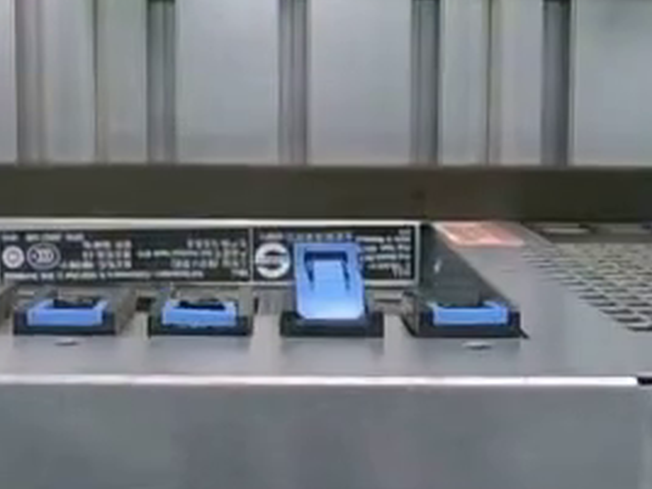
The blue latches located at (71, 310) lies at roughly 6 in from the camera.
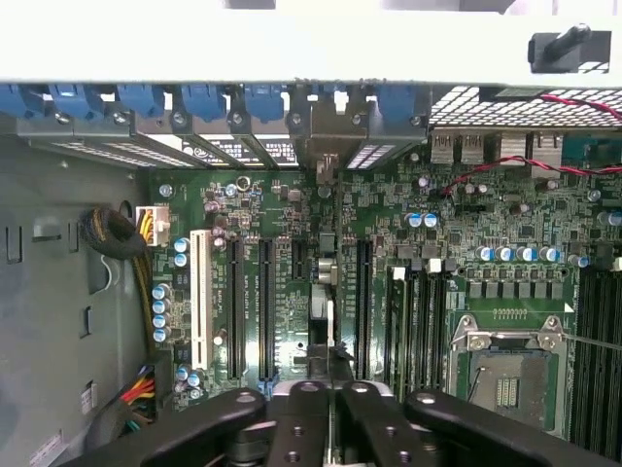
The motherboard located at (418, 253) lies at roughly 10 in from the camera.
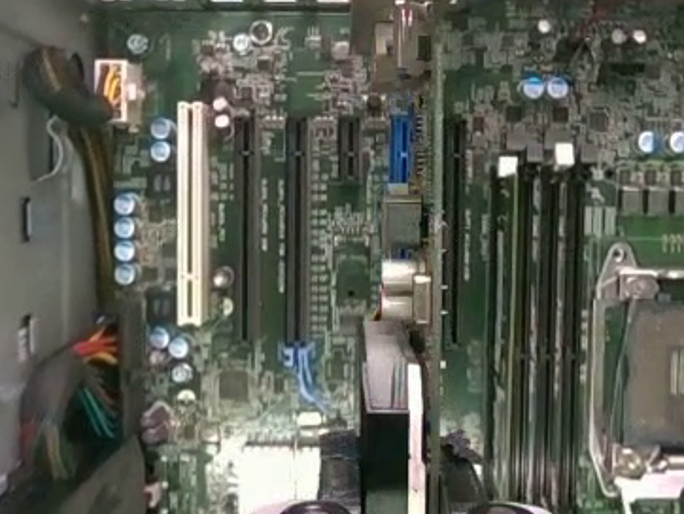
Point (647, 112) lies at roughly 11 in from the camera.
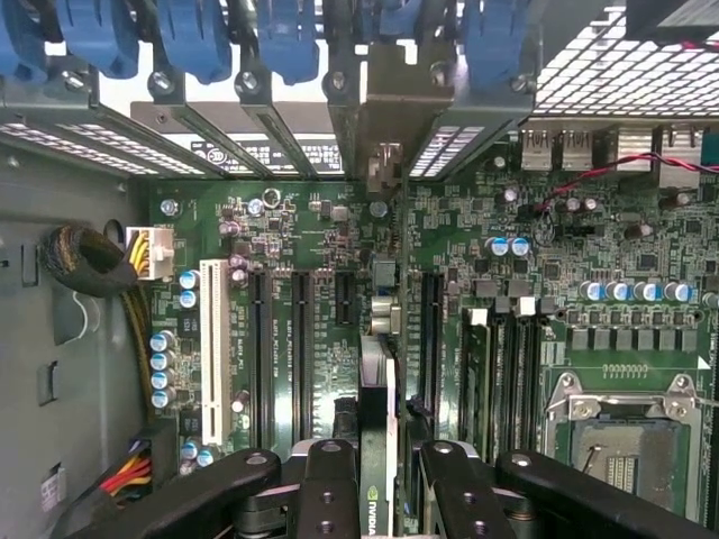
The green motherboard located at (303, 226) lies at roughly 8 in from the camera.
